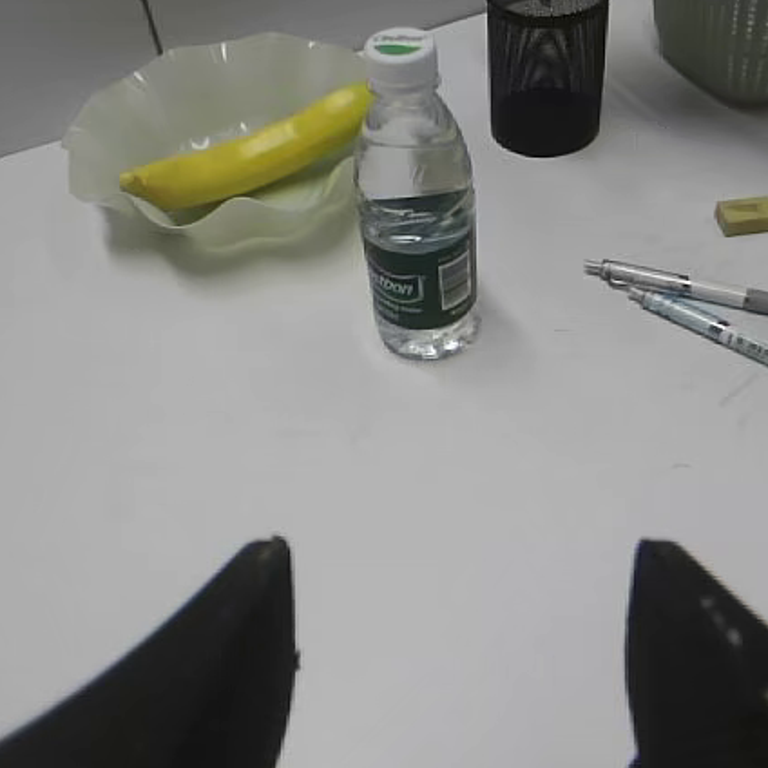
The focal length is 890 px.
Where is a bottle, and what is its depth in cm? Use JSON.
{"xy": [412, 162], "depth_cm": 41.4}
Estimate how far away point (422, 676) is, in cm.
37.0
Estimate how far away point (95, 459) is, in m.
0.462
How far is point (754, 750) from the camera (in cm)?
7.5
